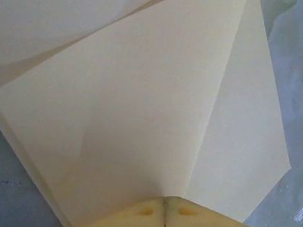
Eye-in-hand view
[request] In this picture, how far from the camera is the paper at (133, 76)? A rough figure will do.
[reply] 8 centimetres.
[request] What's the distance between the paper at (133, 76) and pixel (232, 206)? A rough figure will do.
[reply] 7 centimetres.
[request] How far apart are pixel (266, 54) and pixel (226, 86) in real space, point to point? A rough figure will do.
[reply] 3 centimetres.
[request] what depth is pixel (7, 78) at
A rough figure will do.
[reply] 6 centimetres.
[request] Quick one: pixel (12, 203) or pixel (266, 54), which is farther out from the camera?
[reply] Pixel (266, 54).
